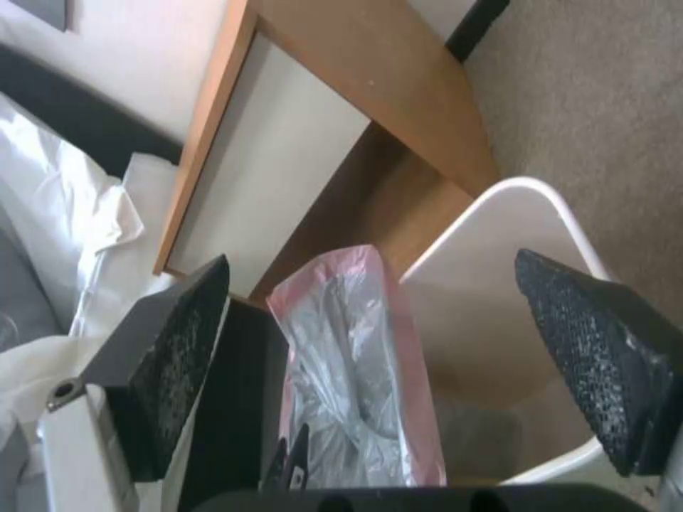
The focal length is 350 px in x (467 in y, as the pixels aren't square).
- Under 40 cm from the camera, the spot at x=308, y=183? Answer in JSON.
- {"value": false}
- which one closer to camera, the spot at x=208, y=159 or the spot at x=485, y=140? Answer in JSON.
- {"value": "spot at x=208, y=159"}
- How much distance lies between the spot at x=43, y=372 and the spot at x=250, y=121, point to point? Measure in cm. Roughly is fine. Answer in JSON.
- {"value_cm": 35}
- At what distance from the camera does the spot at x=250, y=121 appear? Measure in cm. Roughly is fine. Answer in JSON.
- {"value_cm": 41}
